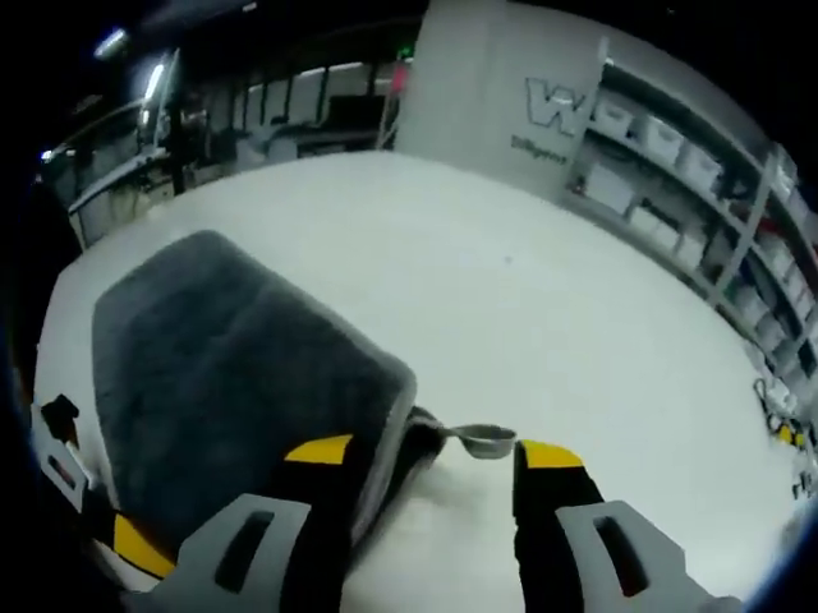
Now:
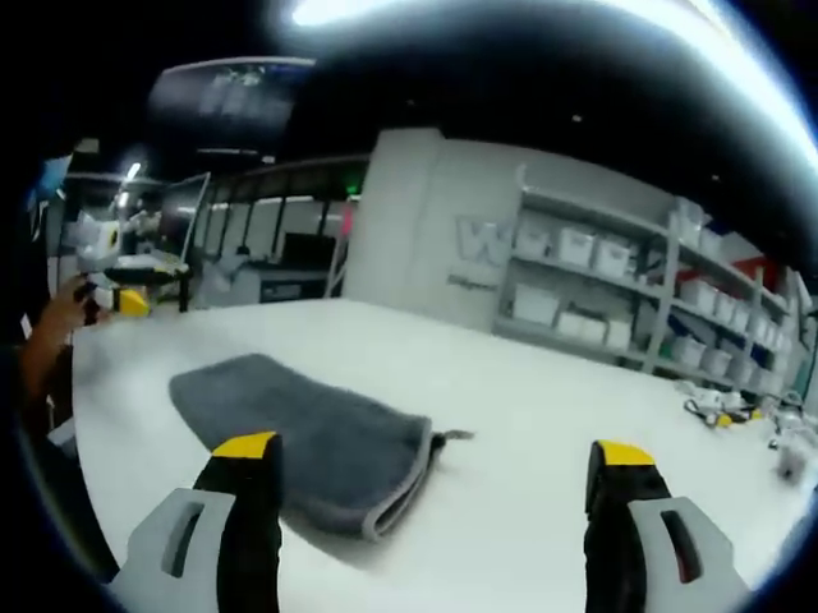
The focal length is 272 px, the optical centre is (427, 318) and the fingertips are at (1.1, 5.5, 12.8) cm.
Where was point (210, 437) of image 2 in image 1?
[105, 389]
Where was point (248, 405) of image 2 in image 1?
[153, 327]
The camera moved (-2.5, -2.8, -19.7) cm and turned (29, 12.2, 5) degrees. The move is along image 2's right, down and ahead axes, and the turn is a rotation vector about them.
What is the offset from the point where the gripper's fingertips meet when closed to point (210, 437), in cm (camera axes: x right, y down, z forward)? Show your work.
In image 1: (105, 389)
Lens distortion: too large to triangulate
Depth by eye ≈ 18.3 cm
Right of the camera ≈ -21.3 cm
Down from the camera ≈ 11.7 cm
Offset = (right, down, depth) - fingertips = (-21.3, 11.7, 18.3) - (1.1, 5.5, 12.8) = (-22.4, 6.2, 5.5) cm
Is that point where the fingertips would close? no
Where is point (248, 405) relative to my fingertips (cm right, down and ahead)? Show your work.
In image 1: (153, 327)
Lens distortion: too large to triangulate
Depth by eye ≈ 24.7 cm
Right of the camera ≈ -20.2 cm
Down from the camera ≈ 9.9 cm
Offset = (right, down, depth) - fingertips = (-20.2, 9.9, 24.7) - (1.1, 5.5, 12.8) = (-21.3, 4.4, 11.9) cm
Is that point where the fingertips would close? no
